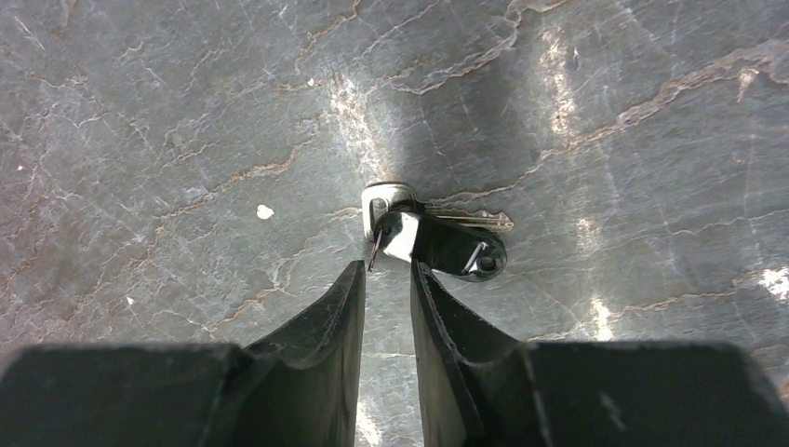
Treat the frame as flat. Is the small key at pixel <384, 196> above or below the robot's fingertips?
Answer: Above
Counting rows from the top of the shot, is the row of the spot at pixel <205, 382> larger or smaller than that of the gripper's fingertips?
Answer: Larger
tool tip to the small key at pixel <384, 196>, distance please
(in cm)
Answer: Approximately 2.8 centimeters
